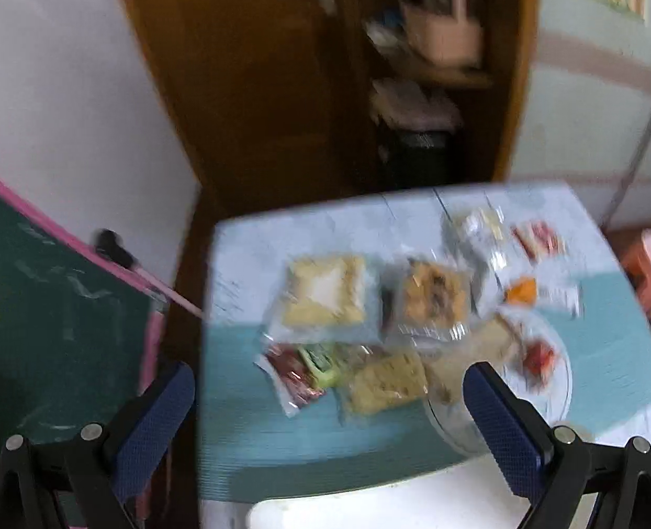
Estimate the true distance between the point at [255, 452] and the point at [510, 261]. In inches, please. Leave out the unit. Answer: 16.3
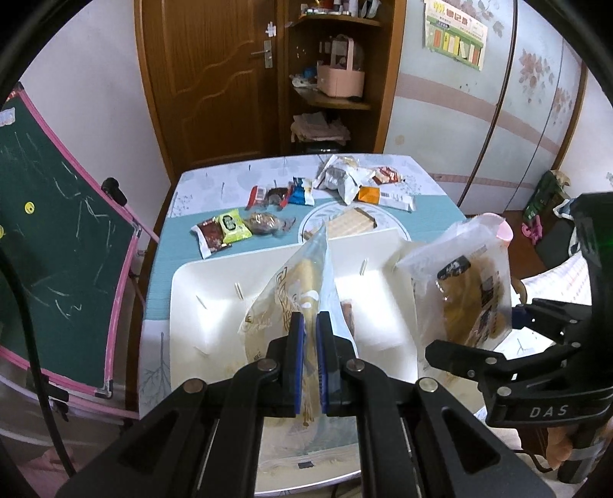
Estimate the true distance between the point at [377, 341] and the point at [141, 281]. In inches, please. Leave out the unit. Answer: 44.9
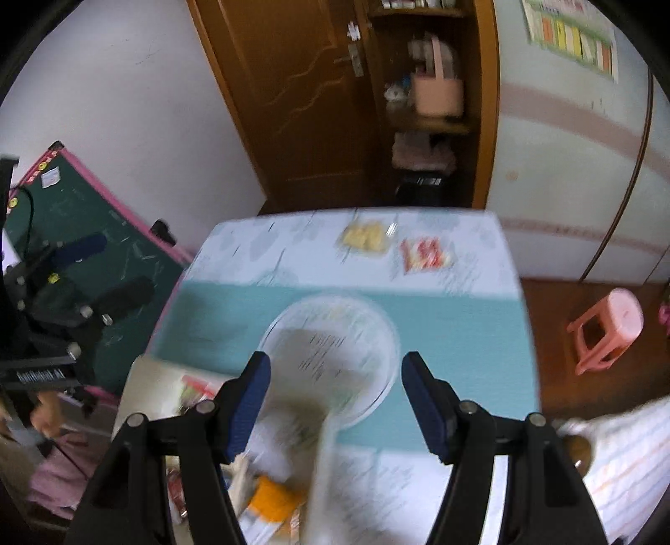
Estimate the true distance between the point at [137, 271] and the point at [201, 175]. In inches, please. Leave out the unit. Answer: 29.8
